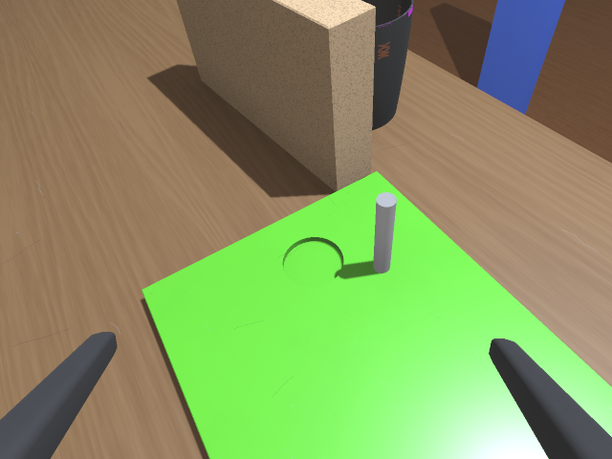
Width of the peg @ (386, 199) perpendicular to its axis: 10 millimetres
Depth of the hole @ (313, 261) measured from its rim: 4 millimetres
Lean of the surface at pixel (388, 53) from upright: 3 degrees
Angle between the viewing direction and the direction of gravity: 40 degrees
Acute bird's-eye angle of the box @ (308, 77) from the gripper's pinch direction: 52 degrees
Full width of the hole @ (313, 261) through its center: 37 millimetres
